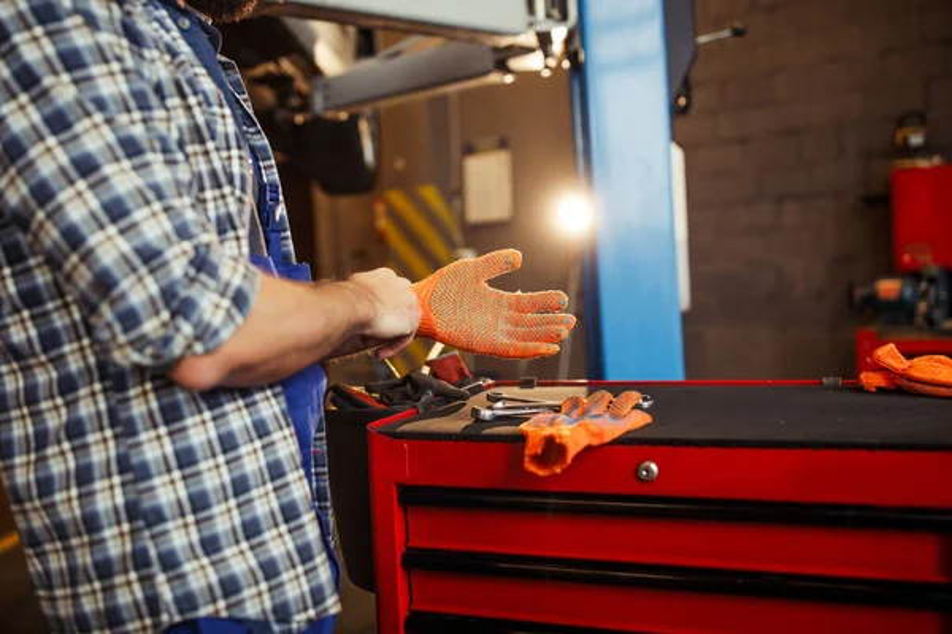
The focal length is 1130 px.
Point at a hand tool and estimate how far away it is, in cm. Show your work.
Pixel: (538, 403)
Edge pixels: (486, 398), (652, 403)
Apparent size = √((652 − 486)² + (403 − 398)²) = 166 px
Actual size ≈ 19.0 cm
Depth = focal length × actual size ÷ apparent size = 1130 × 19.0 ÷ 166 = 129.3 cm
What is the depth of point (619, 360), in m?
1.685
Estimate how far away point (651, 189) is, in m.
1.702
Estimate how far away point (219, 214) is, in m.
0.941
